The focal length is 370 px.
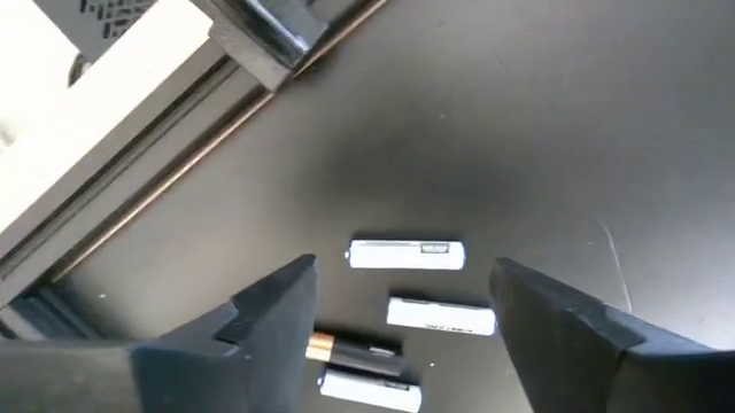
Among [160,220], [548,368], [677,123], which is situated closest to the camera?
[548,368]

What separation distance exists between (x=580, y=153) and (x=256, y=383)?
0.134 m

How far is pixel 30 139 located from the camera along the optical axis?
0.133 meters

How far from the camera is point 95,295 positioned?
0.165 meters

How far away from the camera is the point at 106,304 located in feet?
0.544

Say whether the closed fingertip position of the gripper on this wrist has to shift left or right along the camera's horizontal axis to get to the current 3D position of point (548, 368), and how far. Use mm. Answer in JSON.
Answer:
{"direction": "right", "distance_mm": 27}

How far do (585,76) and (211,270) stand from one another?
0.165m

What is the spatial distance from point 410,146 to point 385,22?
0.044m

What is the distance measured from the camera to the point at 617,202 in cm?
14.3

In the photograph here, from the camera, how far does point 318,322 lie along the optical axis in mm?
165

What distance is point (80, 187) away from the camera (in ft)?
0.423

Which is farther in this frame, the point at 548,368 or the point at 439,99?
the point at 439,99

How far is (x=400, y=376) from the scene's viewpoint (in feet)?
0.562

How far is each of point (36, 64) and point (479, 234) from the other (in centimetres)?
18.3

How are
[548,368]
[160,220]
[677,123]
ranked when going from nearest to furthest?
[548,368] → [677,123] → [160,220]

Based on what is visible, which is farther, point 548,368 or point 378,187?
point 378,187

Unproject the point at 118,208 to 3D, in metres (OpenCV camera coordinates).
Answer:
(-0.091, -0.001, 0.133)

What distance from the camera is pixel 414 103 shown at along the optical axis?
0.449ft

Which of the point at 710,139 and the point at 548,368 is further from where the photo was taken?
the point at 710,139

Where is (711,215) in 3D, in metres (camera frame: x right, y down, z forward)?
(0.132, 0.002, 0.142)

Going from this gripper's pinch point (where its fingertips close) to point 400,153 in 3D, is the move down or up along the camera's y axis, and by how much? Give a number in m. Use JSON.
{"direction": "up", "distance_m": 0.041}

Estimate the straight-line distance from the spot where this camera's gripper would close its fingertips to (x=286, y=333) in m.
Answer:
0.043

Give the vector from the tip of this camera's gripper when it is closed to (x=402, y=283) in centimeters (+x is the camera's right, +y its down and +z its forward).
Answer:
(0.3, 1.2, 4.8)

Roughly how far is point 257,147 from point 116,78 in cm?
5.0

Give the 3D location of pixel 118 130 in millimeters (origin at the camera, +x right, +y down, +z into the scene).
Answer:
(-83, -26, 121)

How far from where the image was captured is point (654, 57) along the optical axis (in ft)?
0.419

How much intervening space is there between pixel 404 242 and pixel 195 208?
0.087 metres
